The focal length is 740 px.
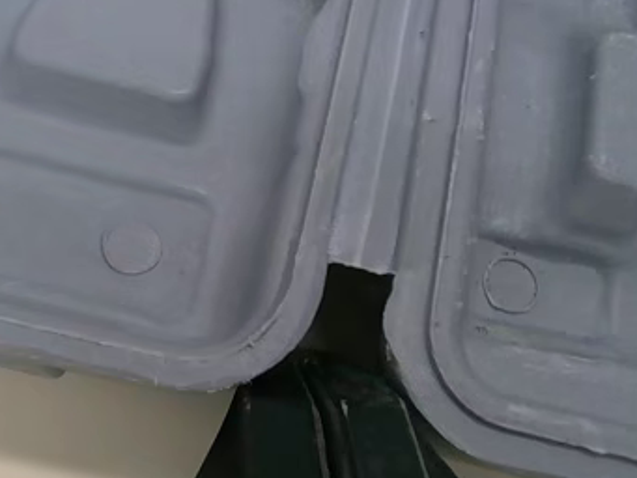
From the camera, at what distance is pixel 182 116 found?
9.9 centimetres

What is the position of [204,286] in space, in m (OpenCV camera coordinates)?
(-0.014, 0.006, 0.090)

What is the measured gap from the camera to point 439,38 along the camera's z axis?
0.10 metres

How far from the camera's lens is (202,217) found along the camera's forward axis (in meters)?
0.10

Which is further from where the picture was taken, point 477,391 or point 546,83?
point 546,83

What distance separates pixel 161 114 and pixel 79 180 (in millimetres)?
14

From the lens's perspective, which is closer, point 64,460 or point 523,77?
point 64,460

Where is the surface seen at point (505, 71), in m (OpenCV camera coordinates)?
(0.026, -0.024, 0.110)

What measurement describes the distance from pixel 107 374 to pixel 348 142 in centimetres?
3.8

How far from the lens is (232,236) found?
9.4cm

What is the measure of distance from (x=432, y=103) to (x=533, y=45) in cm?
3.0

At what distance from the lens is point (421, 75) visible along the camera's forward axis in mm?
93

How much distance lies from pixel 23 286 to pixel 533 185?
0.223 feet

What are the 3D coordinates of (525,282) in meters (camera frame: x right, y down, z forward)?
(0.027, 0.006, 0.098)

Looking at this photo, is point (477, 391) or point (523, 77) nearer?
point (477, 391)

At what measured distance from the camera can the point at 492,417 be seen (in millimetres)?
77

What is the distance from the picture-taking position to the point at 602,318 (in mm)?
99

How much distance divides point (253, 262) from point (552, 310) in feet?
0.13

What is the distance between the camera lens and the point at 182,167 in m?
0.10

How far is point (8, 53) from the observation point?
0.321 ft
